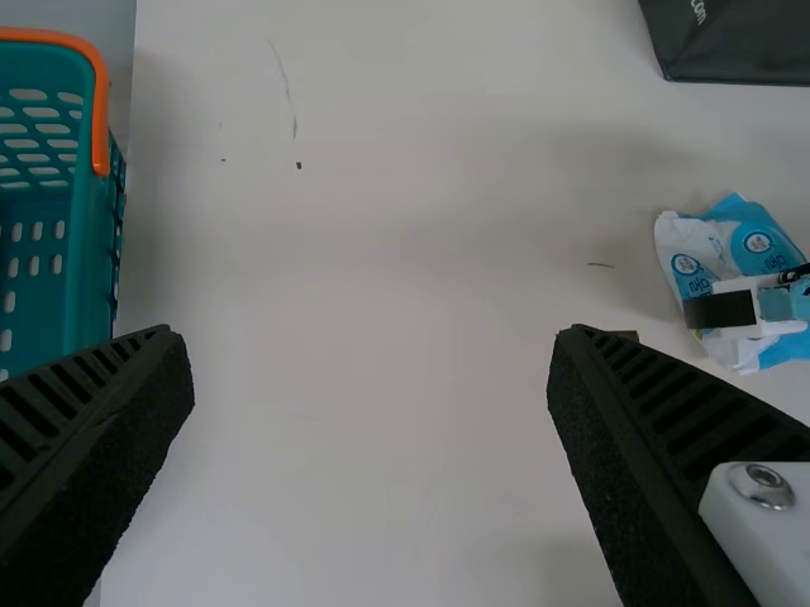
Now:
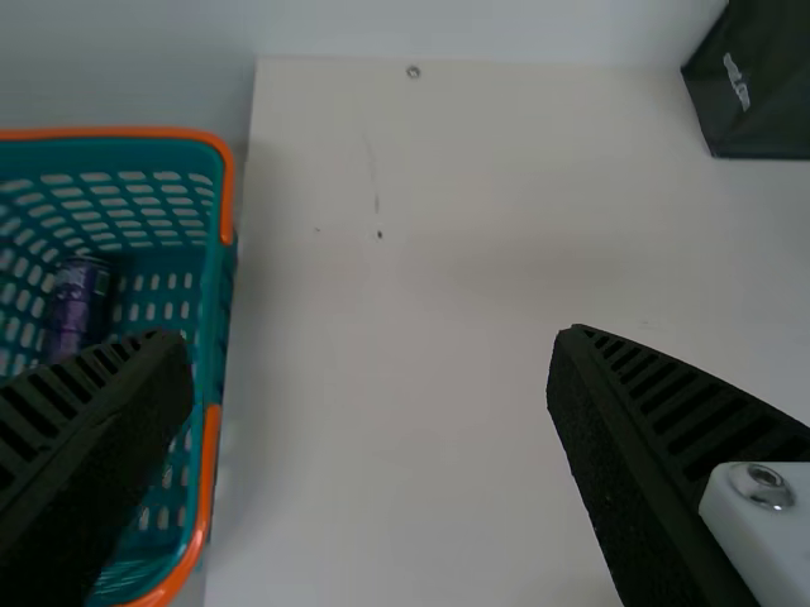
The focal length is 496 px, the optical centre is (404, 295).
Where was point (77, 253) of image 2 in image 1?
out of view
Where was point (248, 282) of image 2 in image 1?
[140, 224]
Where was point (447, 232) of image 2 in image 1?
[377, 161]
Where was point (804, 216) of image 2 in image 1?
[753, 143]
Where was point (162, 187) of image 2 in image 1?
[26, 110]
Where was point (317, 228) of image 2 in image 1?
[223, 158]
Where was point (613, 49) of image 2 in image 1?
out of view
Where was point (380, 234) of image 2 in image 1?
[300, 166]
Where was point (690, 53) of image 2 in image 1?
out of view
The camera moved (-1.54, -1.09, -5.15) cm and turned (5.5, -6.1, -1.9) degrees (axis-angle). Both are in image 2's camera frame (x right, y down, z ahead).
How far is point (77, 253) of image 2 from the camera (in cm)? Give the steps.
In image 1: out of view, so can't triangulate
Depth ≈ 55.3 cm
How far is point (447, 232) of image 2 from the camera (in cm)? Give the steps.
In image 1: (377, 161)
Lens distortion: small
Corrected for the turn = (377, 161) rotated by (-5.5, 6.1, 1.9) degrees = (433, 211)
Shift in y = 211 − 232 = -21 px
Pixels from centre = 211 − 295 = -84 px
Depth = (focal length × move down − pixels from centre × move ahead) ÷ shift = (496 × (-1.09) − (-84) × (-5.15)) ÷ (-21) = (-540.64 − 432.6) ÷ (-21) = -973.24 ÷ (-21) = 46.3 cm
